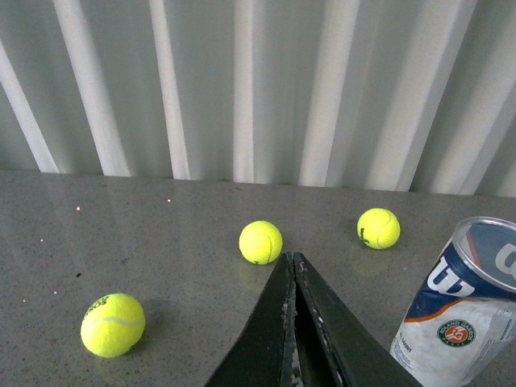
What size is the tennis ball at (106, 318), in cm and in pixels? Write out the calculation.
Physical size ≈ 6.4 cm
Edges: (92, 304), (132, 345)
Size in pixels = √((132 - 92)² + (345 - 304)²) = 57 px
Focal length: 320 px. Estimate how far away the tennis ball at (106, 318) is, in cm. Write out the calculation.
Distance from the camera = focal length × physical size / size in pixels = 320 × 6.4 / 57 = 35.9 cm
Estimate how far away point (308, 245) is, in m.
0.552
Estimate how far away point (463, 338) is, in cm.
27.5
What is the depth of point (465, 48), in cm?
55.9
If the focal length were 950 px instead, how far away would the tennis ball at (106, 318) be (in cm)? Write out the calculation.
Distance from the camera = focal length × physical size / size in pixels = 950 × 6.4 / 57 = 106.7 cm
